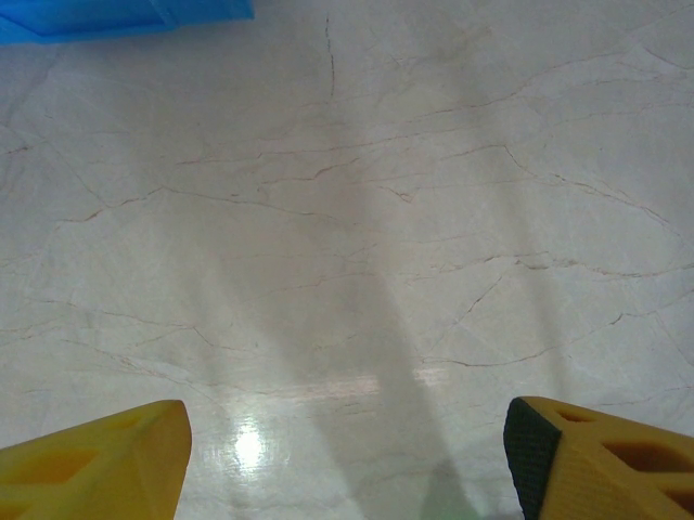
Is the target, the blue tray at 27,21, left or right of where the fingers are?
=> left
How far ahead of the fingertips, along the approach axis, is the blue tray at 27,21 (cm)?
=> roughly 16.2 cm
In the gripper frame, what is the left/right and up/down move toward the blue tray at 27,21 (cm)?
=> left 15.1 cm, then up 8.6 cm
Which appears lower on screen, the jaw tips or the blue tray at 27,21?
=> the jaw tips
